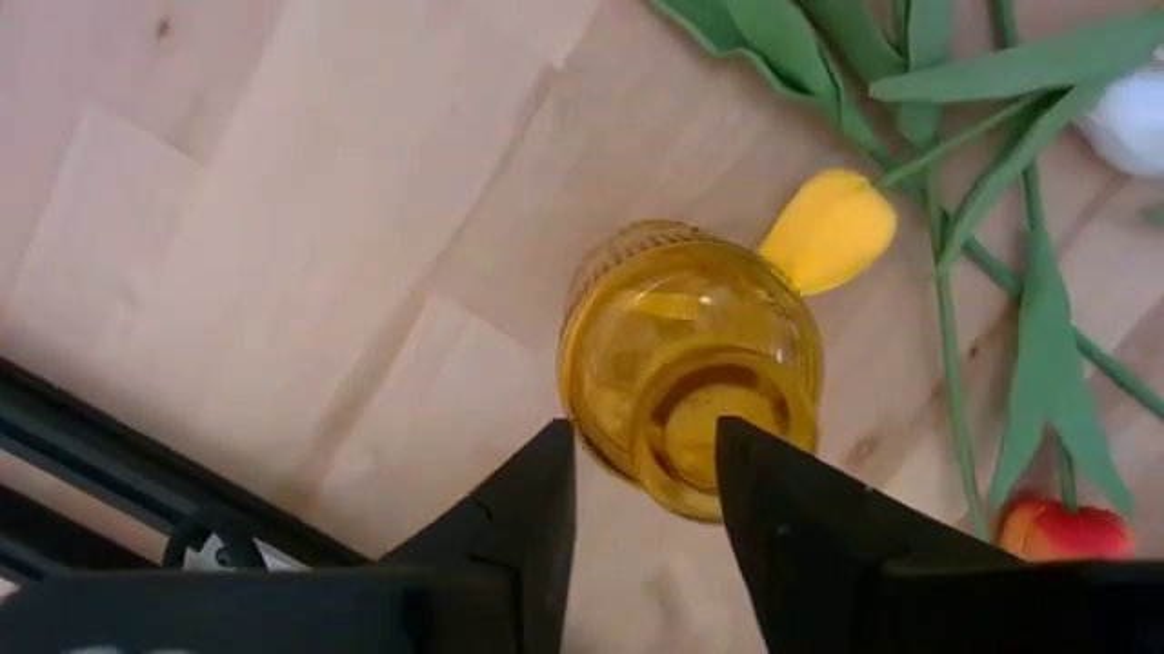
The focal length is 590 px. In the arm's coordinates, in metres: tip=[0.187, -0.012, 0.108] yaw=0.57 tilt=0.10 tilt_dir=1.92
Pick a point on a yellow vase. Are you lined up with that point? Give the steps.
Yellow vase: at (692, 366)
Spot straight below the gripper: (640, 434)
Offset right in the picture ≈ 0.009 m
Offset up in the picture ≈ 0.013 m
Picture right, in the arm's axes = (cos(yaw), sin(yaw)) = (cos(0.57), sin(0.57)) = (0.842, 0.540)
Picture up, in the arm's axes = (-sin(yaw), cos(yaw)) = (-0.540, 0.842)
Move = offset right * picture right + offset up * picture up = 0.009 * (0.842, 0.540) + 0.013 * (-0.540, 0.842) = (0.001, 0.016) m
Goal = tip + move = (0.187, -0.012) + (0.001, 0.016) = (0.188, 0.004) m
Length of the move = sqrt(0.001^2 + 0.016^2) = 0.016 m
Lined up (within 0.02 m)? 0.016 < 0.02, so yes
